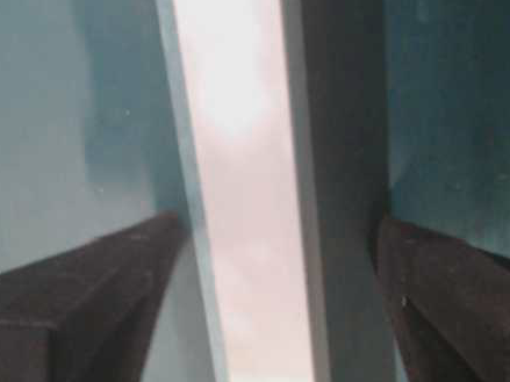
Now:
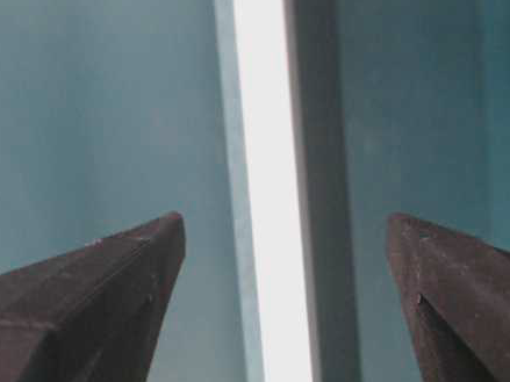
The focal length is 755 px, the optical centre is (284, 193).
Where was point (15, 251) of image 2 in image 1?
out of view
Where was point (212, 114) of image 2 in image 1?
[135, 5]
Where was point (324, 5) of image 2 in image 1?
out of view
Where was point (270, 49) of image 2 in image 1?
out of view
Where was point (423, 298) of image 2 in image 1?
on the gripper
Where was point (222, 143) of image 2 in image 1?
[160, 61]
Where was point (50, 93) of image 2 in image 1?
out of view
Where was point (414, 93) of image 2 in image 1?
out of view
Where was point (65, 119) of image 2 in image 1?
out of view
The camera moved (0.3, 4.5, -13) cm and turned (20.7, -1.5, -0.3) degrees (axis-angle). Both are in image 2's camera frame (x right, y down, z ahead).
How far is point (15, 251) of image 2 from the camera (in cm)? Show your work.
In image 1: out of view, so can't triangulate
Estimated depth ≈ 28.0 cm
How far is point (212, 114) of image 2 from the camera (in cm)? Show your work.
In image 1: (135, 5)
Lens distortion: small
With the camera's turn undone = (135, 5) rotated by (-20.7, 1.5, 0.3) degrees = (159, 281)
Disparity in y = 281 - 114 = 167 px
Pixels from centre = 281 - 193 = 88 px
Depth = (focal length × move down - pixels from centre × move ahead) / disparity = (755 × 4.5 - 88 × (-13)) / 167 = (3397.5 - (-1144)) / 167 = 4541.5 / 167 = 27.2 cm
